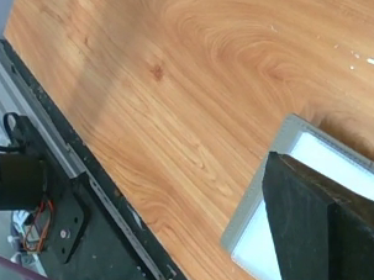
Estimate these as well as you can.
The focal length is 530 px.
depth order pixel column 247, row 104 vs pixel column 314, row 248 - farther - pixel column 247, row 104
depth order pixel column 51, row 230 vs pixel column 348, row 28 - farther - pixel column 51, row 230
depth order pixel column 104, row 75 vs pixel column 198, row 178 - farther - pixel column 104, row 75
pixel column 51, row 230 / pixel column 247, row 104 distance - 29 centimetres
pixel column 231, row 162 distance from viewpoint - 40 centimetres
